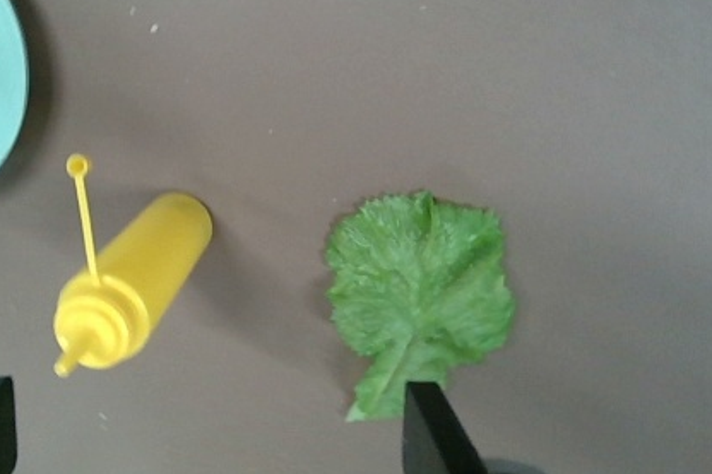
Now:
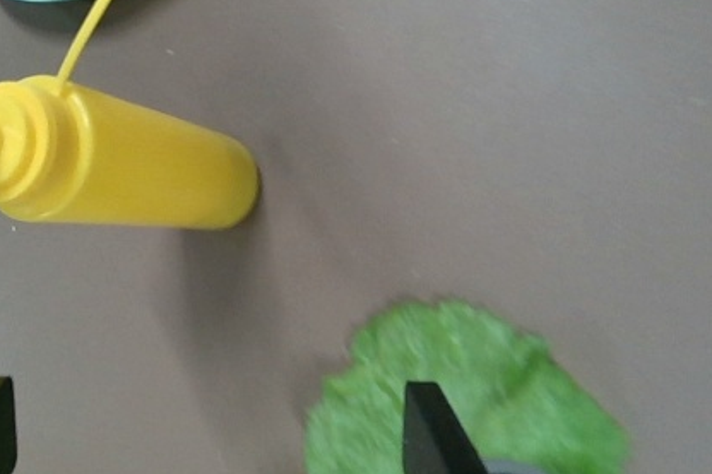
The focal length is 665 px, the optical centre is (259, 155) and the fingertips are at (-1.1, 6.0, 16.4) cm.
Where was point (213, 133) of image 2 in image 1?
[162, 204]
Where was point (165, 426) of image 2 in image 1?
[254, 379]
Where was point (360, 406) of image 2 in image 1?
[354, 292]
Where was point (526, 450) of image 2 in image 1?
[452, 258]
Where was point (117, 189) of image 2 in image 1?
[158, 297]
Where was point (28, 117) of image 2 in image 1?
[99, 312]
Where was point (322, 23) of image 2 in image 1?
[174, 83]
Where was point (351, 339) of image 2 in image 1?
[325, 259]
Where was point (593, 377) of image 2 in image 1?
[460, 192]
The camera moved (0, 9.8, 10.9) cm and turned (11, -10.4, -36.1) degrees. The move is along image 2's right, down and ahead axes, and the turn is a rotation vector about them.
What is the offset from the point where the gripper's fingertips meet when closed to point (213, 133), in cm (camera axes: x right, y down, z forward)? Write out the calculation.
Same point in image 1: (162, 204)
Lens distortion: small
With the camera's turn undone = (162, 204) rotated by (-11, 10.4, 36.1) degrees = (225, 295)
Disparity in y = 295 - 133 = 162 px
Pixels from centre = 295 - 155 = 140 px
Depth = (focal length * move down - pixels from centre * move ahead) / disparity = (665 * 9.8 - 140 * 10.9) / 162 = (6517 - 1526) / 162 = 4991 / 162 = 30.8 cm
Right of the camera = (x - centre x) * depth / focal length = (213 - 259) * 30.8 / 665 = -2.1 cm
Down from the camera = (y - centre y) * depth / focal length = (133 - 155) * 30.8 / 665 = -1.0 cm
From the fingertips = (right, down, depth) - fingertips = (-2.1, -1.0, 30.8) - (-1.1, 6.0, 16.4) = (-1.0, -7.0, 14.4) cm
Is that point where the fingertips would close? no
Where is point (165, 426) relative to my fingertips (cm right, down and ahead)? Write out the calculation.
Same point in image 1: (254, 379)
Lens distortion: small
With the camera's turn undone = (254, 379) rotated by (-11, 10.4, 36.1) degrees = (189, 510)
Disparity in y = 510 - 426 = 84 px
Pixels from centre = 510 - 155 = 355 px
Depth = (focal length * move down - pixels from centre * move ahead) / disparity = (665 * 9.8 - 355 * 10.9) / 84 = (6517 - 3869.5) / 84 = 2647.5 / 84 = 31.5 cm
Right of the camera ~ -4.5 cm
Down from the camera ~ 13.0 cm
From the fingertips = (right, down, depth) - fingertips = (-4.5, 13.0, 31.5) - (-1.1, 6.0, 16.4) = (-3.4, 7.0, 15.1) cm
Is that point where the fingertips would close? no
